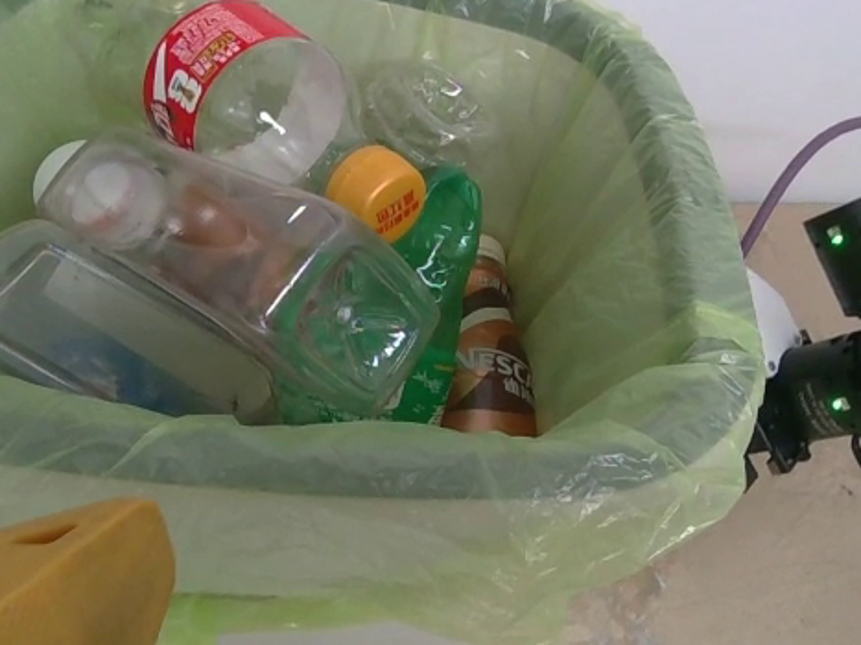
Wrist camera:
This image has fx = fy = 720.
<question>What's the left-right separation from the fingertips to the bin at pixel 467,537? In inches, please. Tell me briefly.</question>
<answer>0.4 inches to the left, roughly.</answer>
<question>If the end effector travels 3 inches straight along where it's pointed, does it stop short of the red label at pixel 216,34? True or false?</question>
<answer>true</answer>
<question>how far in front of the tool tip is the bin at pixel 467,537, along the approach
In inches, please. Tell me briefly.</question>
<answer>1.2 inches ahead.</answer>
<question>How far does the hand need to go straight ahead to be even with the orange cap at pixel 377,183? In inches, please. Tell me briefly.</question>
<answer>Looks like 5.4 inches.</answer>
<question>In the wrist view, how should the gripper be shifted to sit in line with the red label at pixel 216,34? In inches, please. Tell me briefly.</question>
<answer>The move is 3.9 inches to the left and 1.4 inches up.</answer>
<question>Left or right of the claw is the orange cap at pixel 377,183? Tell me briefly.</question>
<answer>Going by the photo, left.</answer>
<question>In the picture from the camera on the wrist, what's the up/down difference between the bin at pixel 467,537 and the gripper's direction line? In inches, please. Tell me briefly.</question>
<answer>Estimate: 1.4 inches down.</answer>
